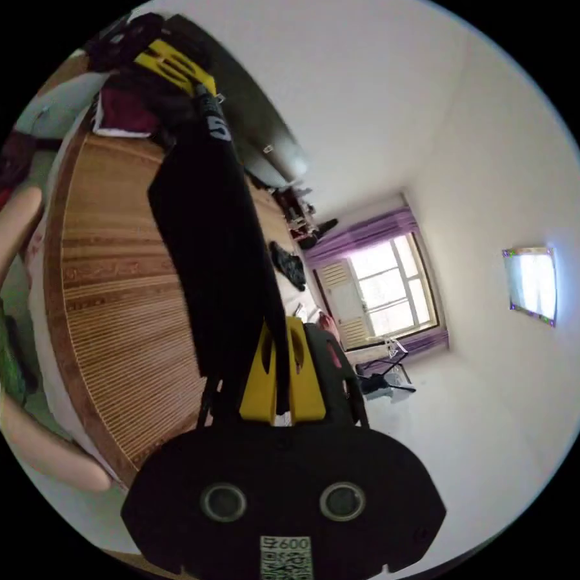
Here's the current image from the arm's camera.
which farther the spot at (x=160, y=366) or the spot at (x=297, y=159): The spot at (x=297, y=159)
the spot at (x=386, y=146) depth estimate: 2.08 m
z offset the spot at (x=372, y=317) from the spot at (x=332, y=153): 2.72 m
the spot at (x=410, y=324) z distance from camera: 4.56 m
viewer distance to the spot at (x=393, y=307): 4.67 m
